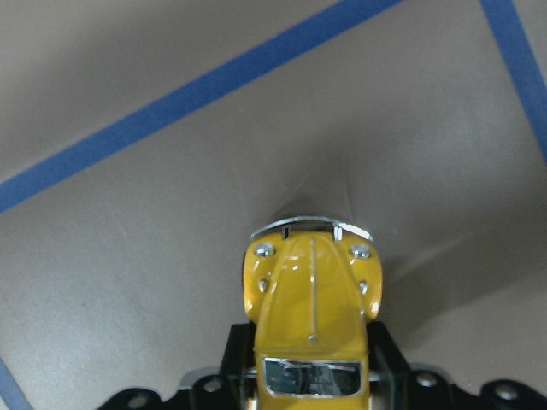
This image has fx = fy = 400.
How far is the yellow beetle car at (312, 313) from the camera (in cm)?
14.7
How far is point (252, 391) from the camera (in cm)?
10.9
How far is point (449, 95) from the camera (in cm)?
15.1
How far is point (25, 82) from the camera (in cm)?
15.8
